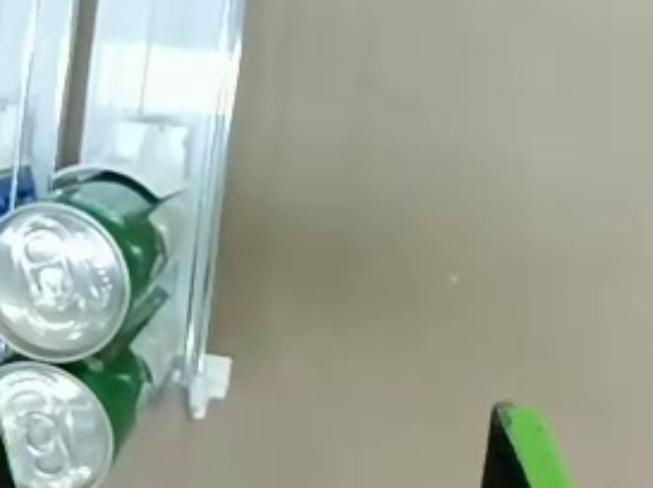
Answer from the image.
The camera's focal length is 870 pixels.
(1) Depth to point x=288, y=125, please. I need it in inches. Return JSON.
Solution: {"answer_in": 15.5}
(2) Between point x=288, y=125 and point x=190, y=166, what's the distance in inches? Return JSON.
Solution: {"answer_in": 1.9}
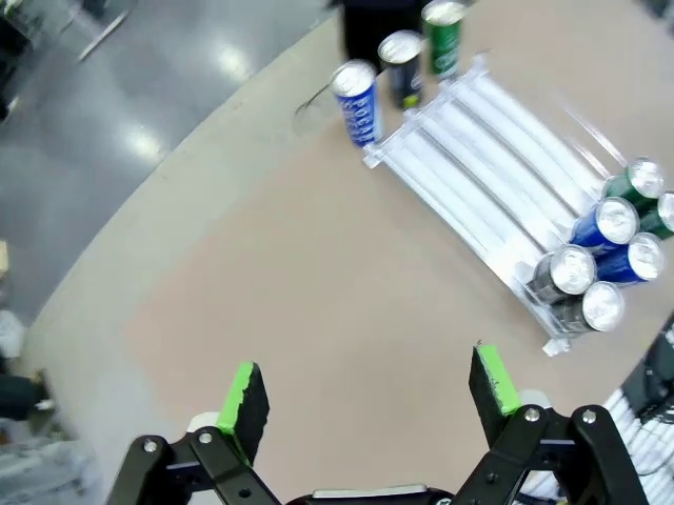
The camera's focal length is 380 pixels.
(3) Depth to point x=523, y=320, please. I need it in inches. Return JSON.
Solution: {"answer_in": 17.9}
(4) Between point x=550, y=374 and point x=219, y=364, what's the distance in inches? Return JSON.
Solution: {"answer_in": 18.2}
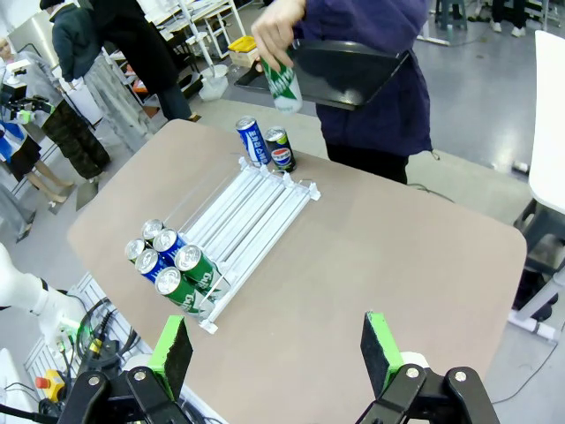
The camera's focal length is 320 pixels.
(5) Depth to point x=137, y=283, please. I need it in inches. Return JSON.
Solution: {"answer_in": 28.3}
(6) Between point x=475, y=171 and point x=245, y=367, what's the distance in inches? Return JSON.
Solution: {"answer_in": 69.7}
